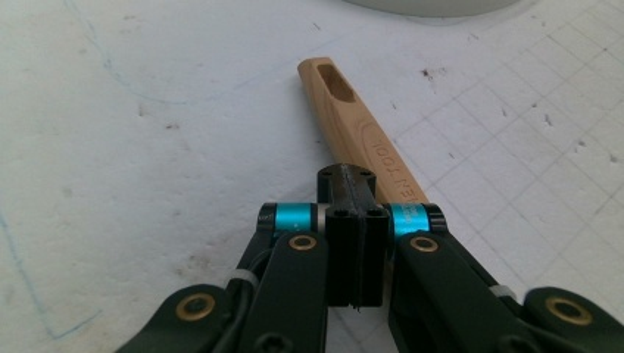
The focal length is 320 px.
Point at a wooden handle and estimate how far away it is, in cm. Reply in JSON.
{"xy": [361, 144], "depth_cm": 10.7}
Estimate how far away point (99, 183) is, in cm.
11.2
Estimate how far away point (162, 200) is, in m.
0.11
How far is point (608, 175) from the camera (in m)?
0.13
